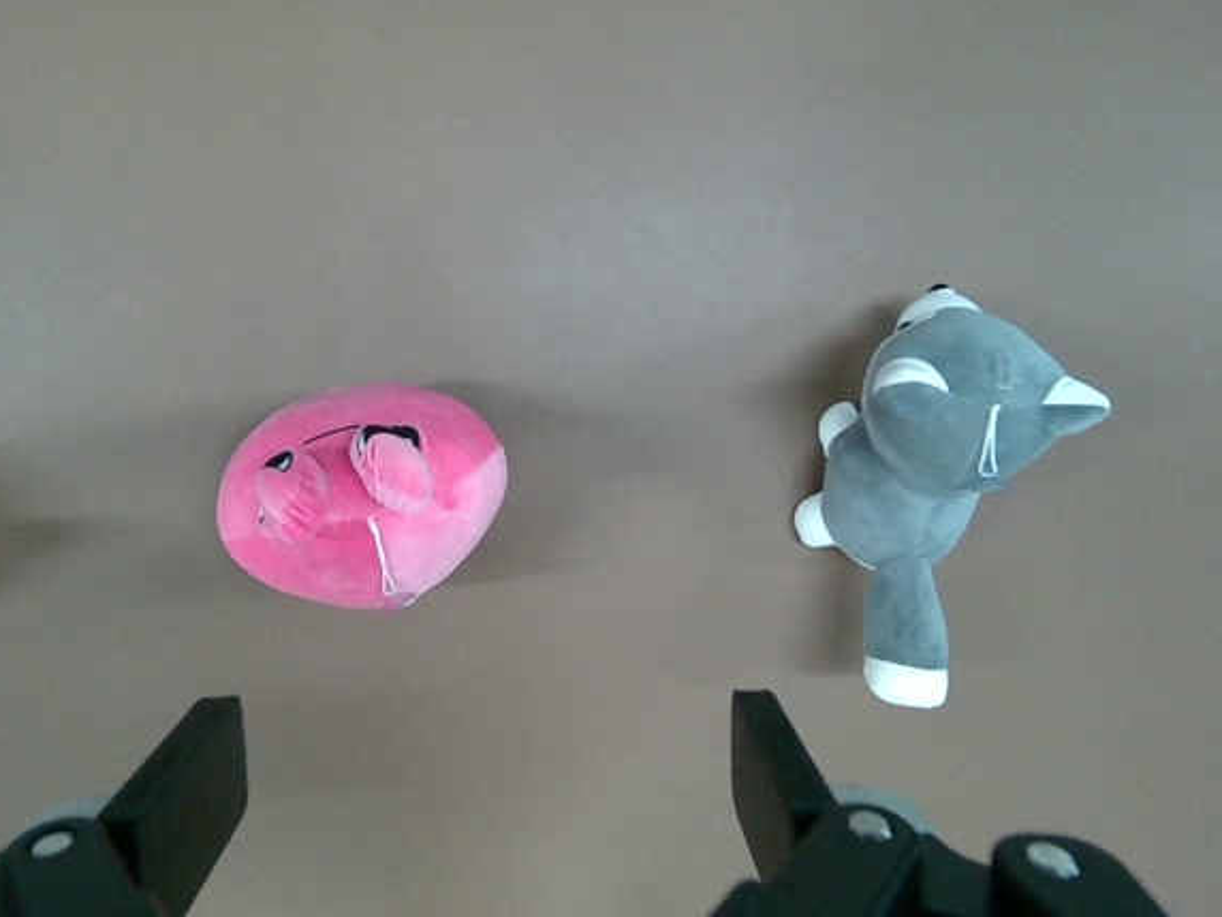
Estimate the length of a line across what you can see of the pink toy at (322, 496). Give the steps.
Physical size ≈ 17.3 cm
Endpoints: (218, 496), (500, 496)
Apparent size = 500 - 218 = 282 px
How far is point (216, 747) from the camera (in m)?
0.136
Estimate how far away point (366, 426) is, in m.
0.467
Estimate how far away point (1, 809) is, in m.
0.648
